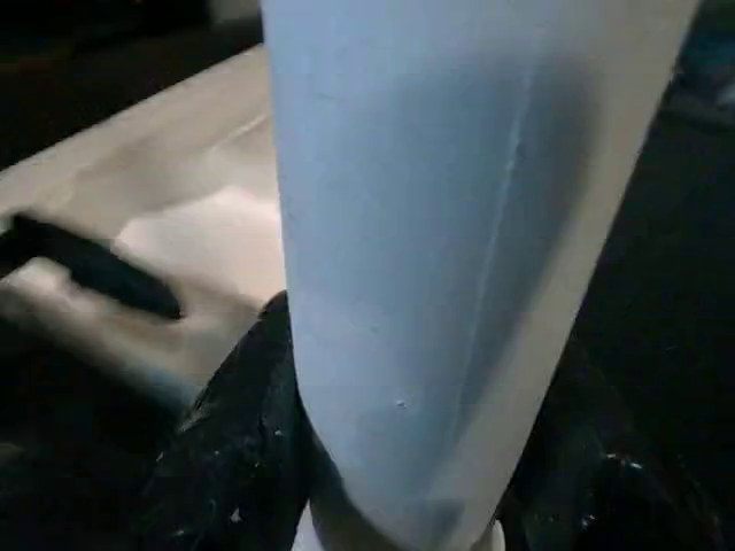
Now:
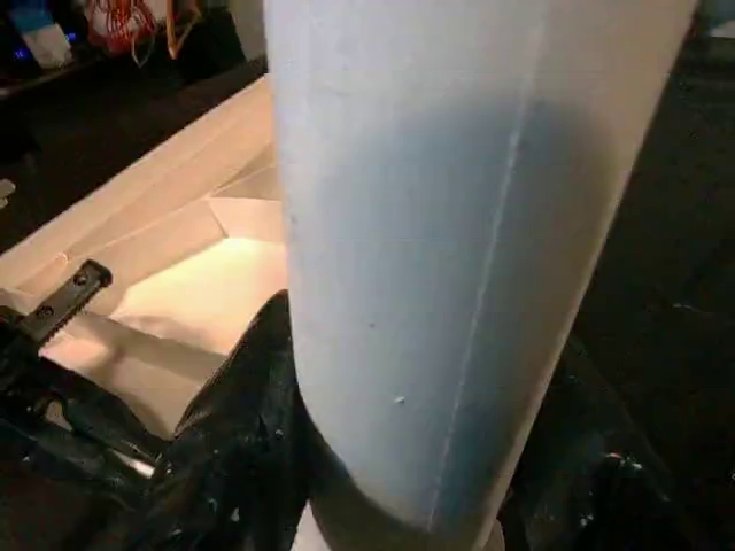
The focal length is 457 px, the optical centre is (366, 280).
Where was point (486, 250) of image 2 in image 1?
moved
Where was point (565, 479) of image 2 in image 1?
on the gripper
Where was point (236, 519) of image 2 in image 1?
on the gripper
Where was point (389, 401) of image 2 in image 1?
moved
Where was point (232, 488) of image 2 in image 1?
on the gripper
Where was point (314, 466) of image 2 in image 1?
on the gripper
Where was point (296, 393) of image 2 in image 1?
on the gripper
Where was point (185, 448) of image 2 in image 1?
on the gripper
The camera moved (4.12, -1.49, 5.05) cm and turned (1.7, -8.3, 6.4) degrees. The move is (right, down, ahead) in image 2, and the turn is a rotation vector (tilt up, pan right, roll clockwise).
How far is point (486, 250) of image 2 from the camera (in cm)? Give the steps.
In image 1: it moved, so can't triangulate
Depth by eye ≈ 4.9 cm
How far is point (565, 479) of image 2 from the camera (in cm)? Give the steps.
In image 1: it moves with the camera, so can't triangulate
Depth by eye ≈ 6.8 cm
